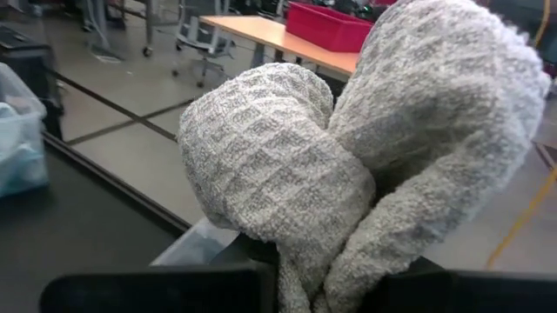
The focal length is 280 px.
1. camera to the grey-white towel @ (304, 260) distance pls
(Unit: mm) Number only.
69
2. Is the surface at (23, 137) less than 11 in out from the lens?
No.
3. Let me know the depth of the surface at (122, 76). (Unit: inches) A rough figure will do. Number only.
118
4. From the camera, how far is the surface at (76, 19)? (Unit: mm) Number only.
4215
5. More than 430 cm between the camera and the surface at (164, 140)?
No.
